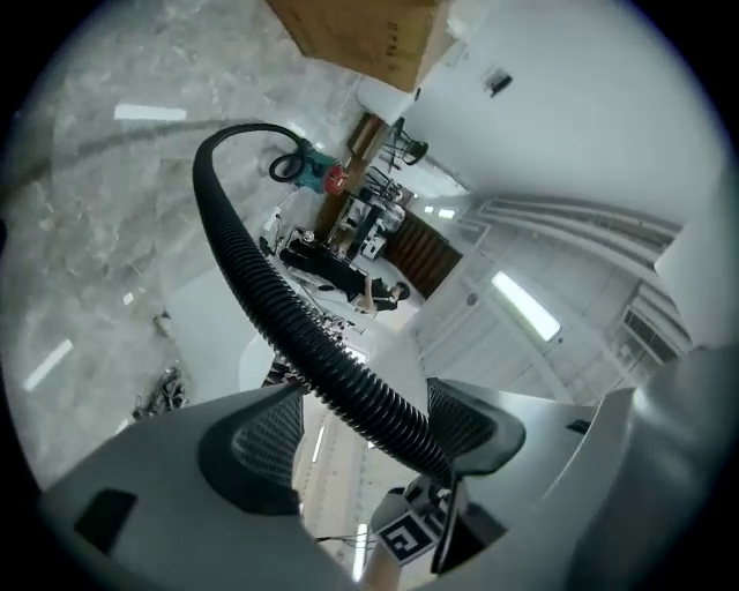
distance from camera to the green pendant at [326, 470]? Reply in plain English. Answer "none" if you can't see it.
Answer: none
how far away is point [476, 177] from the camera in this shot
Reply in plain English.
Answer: I'd estimate 2.57 metres.
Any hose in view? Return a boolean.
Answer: True
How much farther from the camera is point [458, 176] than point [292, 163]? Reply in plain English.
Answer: It's 1.94 metres farther away.
